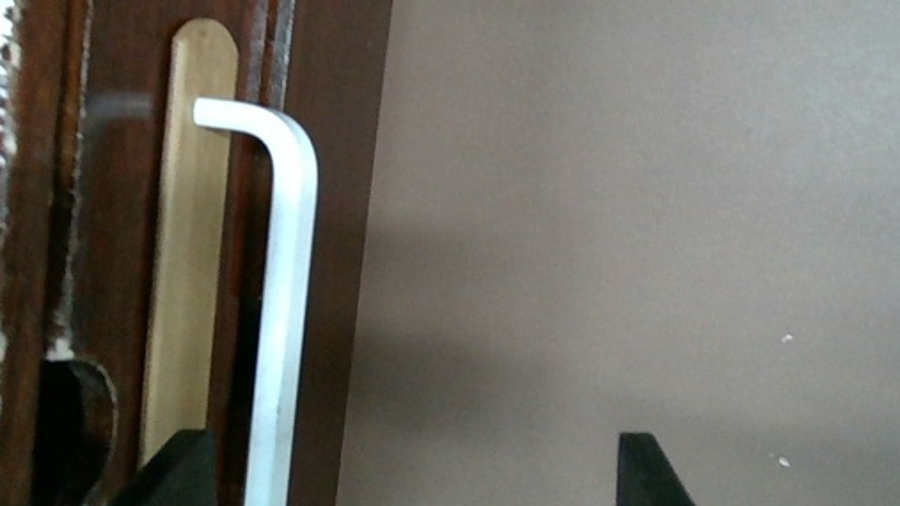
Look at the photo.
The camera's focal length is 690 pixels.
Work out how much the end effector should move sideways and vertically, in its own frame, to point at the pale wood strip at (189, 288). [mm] left 62mm, then up 39mm
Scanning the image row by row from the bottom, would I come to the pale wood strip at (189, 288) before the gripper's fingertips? no
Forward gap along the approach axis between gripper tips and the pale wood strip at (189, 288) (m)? 0.023m
